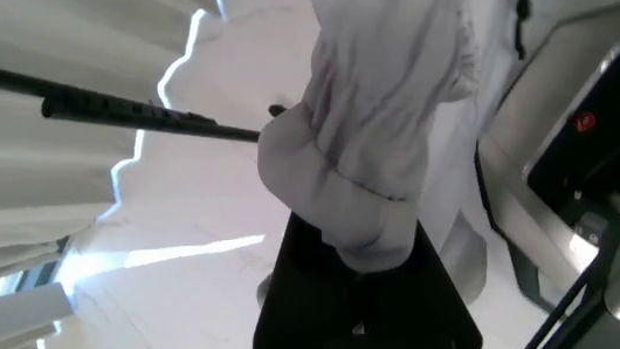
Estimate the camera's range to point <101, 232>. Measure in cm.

151

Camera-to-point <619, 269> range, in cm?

23

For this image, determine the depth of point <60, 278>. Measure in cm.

159

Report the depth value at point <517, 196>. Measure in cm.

66

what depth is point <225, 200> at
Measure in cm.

125

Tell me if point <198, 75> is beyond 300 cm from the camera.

no

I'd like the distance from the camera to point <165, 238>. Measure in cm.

136

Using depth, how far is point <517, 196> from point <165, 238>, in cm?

114

